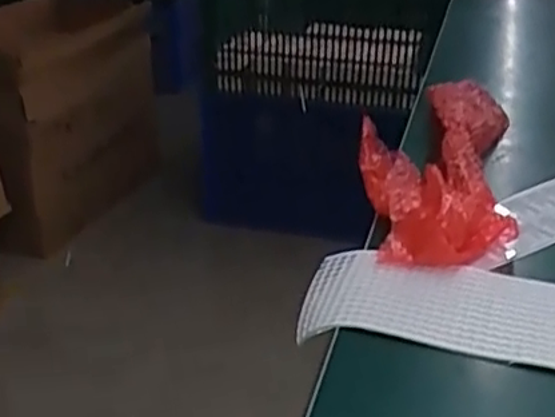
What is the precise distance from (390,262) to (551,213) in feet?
0.690

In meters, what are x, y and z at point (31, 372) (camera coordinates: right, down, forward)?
(-0.498, 0.331, 1.558)

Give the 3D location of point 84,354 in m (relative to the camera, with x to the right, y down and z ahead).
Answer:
(-0.401, 0.304, 1.604)

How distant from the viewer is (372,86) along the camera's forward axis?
6.204 ft

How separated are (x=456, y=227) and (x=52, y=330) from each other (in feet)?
3.712

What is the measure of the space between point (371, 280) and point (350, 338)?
0.089m

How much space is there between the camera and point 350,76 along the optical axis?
6.154ft

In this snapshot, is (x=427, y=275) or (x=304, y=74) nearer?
(x=427, y=275)

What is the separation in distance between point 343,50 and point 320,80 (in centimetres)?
9.8

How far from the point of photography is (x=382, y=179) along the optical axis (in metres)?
0.820

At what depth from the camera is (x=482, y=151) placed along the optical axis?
87.6 cm

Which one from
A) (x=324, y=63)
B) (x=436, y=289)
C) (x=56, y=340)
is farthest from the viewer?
(x=324, y=63)

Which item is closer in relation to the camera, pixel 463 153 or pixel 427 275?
pixel 427 275

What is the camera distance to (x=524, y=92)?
2802mm

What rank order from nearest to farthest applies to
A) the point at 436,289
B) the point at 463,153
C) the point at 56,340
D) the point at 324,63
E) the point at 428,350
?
the point at 428,350 → the point at 436,289 → the point at 463,153 → the point at 56,340 → the point at 324,63

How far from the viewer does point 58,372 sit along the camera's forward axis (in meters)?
1.554

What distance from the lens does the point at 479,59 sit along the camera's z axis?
1901mm

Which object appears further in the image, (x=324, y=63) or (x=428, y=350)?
(x=324, y=63)

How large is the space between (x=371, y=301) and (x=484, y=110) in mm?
402

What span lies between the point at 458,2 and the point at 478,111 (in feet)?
3.027

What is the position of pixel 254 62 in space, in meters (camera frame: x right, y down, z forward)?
(-0.058, -0.364, 1.925)

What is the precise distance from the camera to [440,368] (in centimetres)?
57.6

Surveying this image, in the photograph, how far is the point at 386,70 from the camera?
6.129 feet
